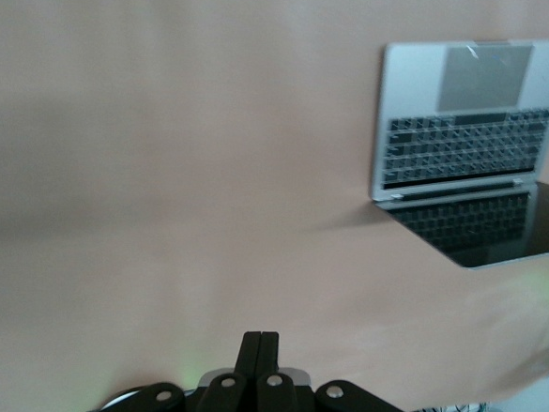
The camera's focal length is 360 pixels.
As seen in the photo, which lies farther from the camera: point column 404, row 22 or point column 403, row 237? -> Point column 403, row 237
Looking at this photo, is point column 393, row 184 or point column 259, row 87 farther from where the picture was taken? -> Point column 393, row 184
Point column 99, row 400 or point column 471, row 104, farther from camera? -> Point column 99, row 400
At what distance from the camera does point column 264, row 221 appear? -> 50.9 centimetres
